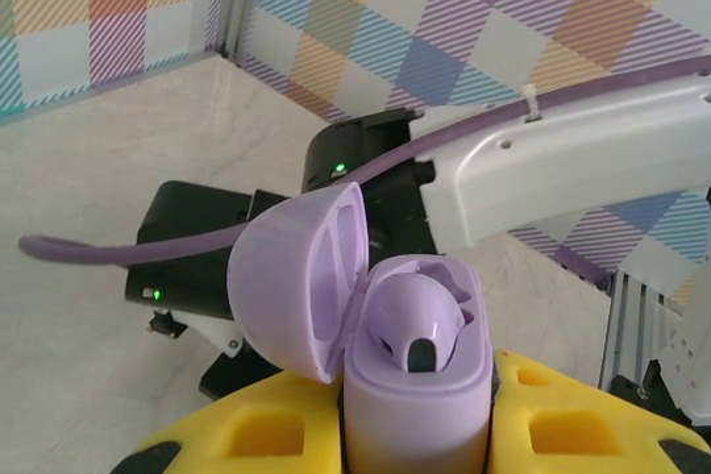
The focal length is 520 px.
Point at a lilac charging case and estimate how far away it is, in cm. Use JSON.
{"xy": [411, 400], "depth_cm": 6.0}
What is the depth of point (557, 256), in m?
0.825
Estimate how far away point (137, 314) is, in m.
0.454
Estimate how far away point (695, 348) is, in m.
0.388
